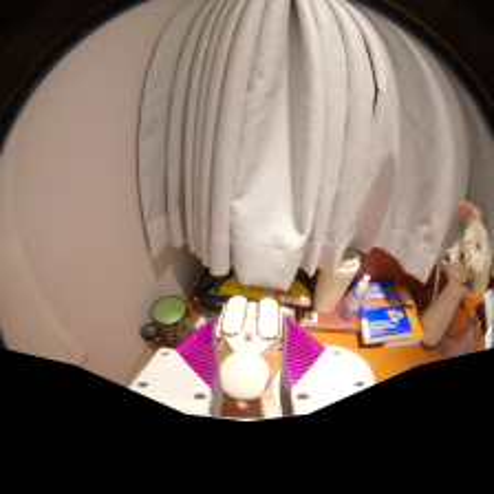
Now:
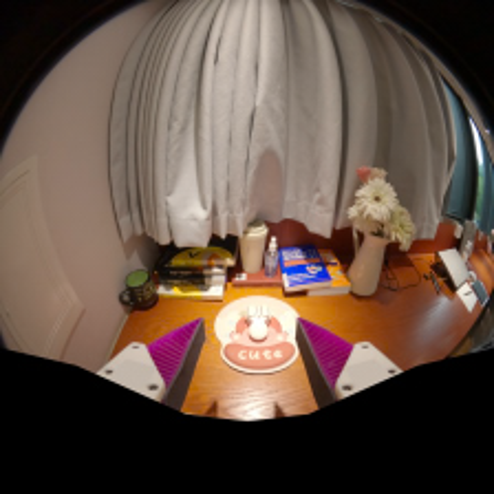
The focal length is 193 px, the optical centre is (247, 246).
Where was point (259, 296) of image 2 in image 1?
[331, 346]
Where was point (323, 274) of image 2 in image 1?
[404, 323]
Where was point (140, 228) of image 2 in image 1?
[179, 237]
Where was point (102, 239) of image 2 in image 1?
[118, 253]
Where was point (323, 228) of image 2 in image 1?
[423, 270]
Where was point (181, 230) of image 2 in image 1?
[254, 260]
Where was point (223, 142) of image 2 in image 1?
[339, 127]
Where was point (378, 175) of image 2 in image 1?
[477, 216]
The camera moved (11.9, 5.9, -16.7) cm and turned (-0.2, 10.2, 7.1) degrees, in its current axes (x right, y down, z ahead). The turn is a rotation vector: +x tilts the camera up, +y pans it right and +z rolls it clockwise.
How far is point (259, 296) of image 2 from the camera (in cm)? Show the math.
Same point in image 1: (331, 346)
Lens distortion: too large to triangulate
Depth ≈ 57.2 cm
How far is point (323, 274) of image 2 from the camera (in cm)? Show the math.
Same point in image 1: (404, 323)
Lens distortion: too large to triangulate
Depth ≈ 56.0 cm
